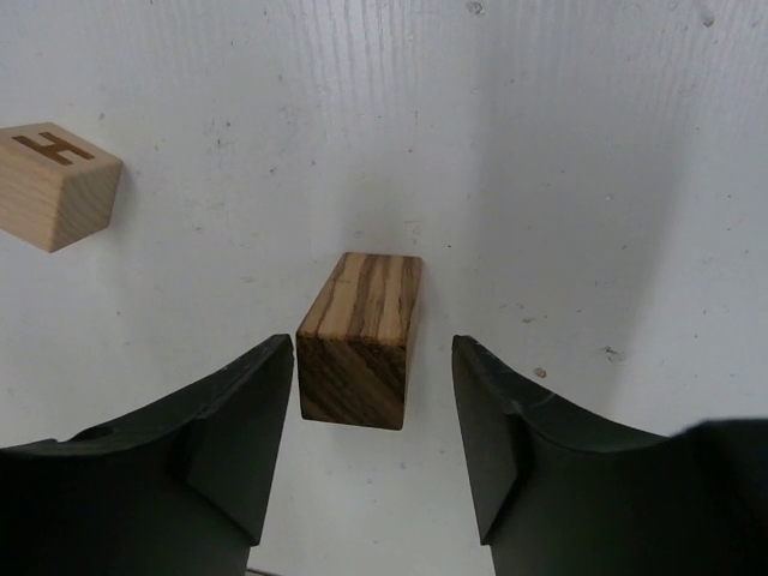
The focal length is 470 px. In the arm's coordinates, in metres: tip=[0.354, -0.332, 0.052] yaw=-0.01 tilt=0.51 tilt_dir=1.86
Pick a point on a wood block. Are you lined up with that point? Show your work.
Wood block: pixel (355, 336)
Where the gripper would land: (368, 345)
Error right in the image ~ 0.002 m
Error up in the image ~ 0.017 m
Image right, in the arm's axes = (cos(yaw), sin(yaw)) = (cos(-0.01), sin(-0.01)) = (1.000, -0.010)
Image up, in the arm's axes = (-sin(yaw), cos(yaw)) = (0.010, 1.000)
Move = error right * image right + error up * image up = 0.002 * (1.000, -0.010) + 0.017 * (0.010, 1.000) = (0.002, 0.017) m
Target = tip + move = (0.354, -0.332) + (0.002, 0.017) = (0.356, -0.315) m
Distance to move = sqrt(0.002**2 + 0.017**2) = 0.017 m
Lined up (within 0.02 m)? 0.017 < 0.02, so yes
